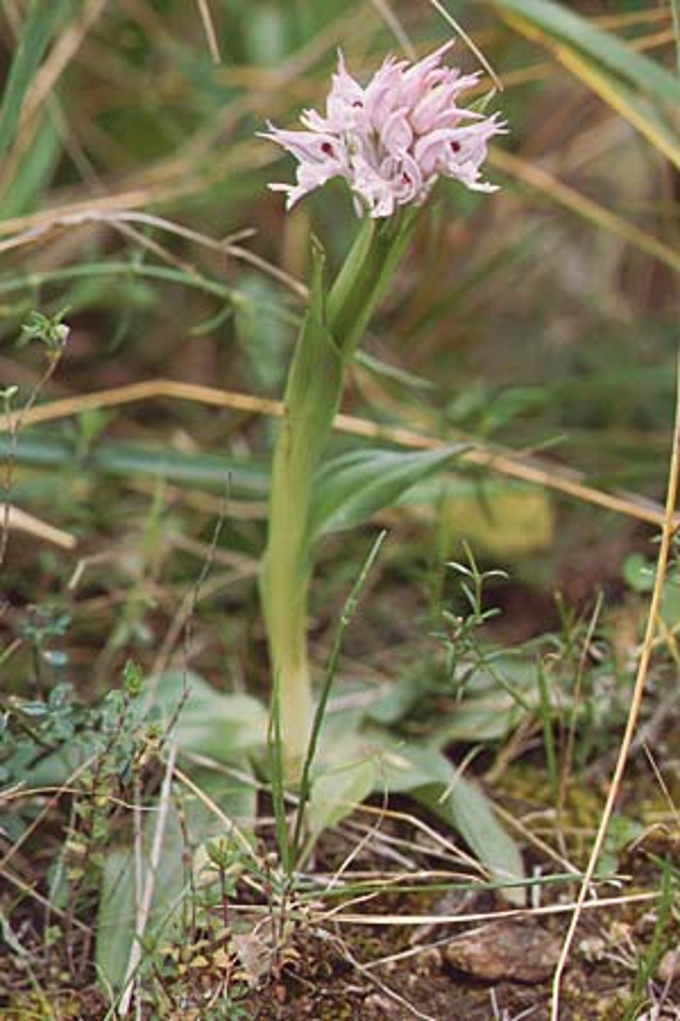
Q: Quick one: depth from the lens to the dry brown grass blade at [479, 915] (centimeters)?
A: 44.4
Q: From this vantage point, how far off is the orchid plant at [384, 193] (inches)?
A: 16.9
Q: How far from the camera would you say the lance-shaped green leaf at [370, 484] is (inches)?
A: 19.0
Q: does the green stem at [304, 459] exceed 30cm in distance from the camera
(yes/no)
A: Yes.
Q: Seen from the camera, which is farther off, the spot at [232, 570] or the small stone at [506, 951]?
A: spot at [232, 570]
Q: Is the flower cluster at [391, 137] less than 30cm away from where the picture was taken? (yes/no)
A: No.
